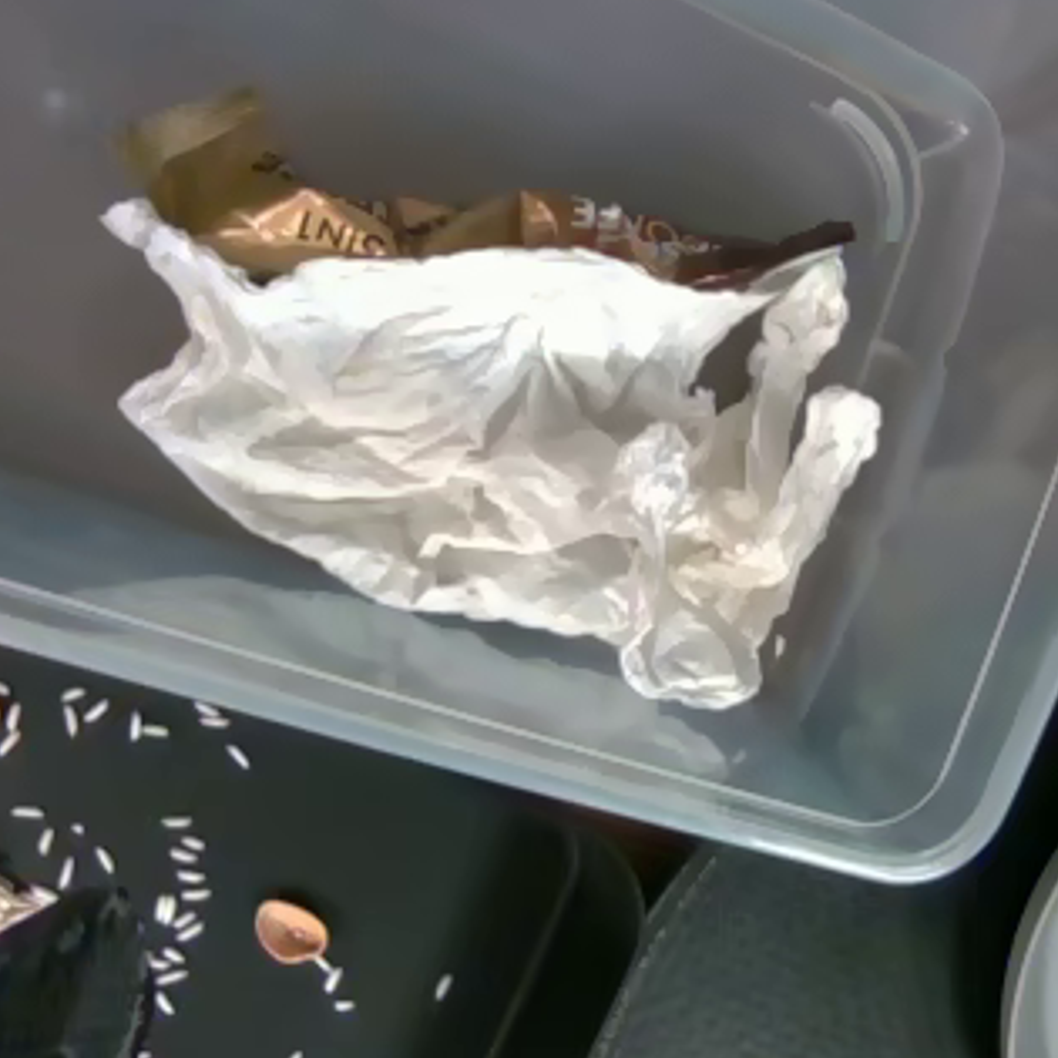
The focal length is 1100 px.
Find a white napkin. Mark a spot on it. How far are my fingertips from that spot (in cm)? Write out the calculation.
Where the fingertips would meet: at (673, 938), depth ≈ 9.5 cm
White napkin: at (515, 418), depth ≈ 24.6 cm
Ahead = object depth - fingertip depth = 24.6 - 9.5 = 15.1 cm
Right of the fingertips ≈ -3.7 cm
Down from the fingertips ≈ -6.4 cm
Distance = √(ahead² + right² + down²) = √(15.1² + (-3.7)² + (-6.4)²) = 16.8 cm
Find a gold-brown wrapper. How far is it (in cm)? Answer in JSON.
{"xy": [381, 219], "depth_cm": 22.6}
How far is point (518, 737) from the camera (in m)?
0.187
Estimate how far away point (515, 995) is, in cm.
28.6
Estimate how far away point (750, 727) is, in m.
0.279
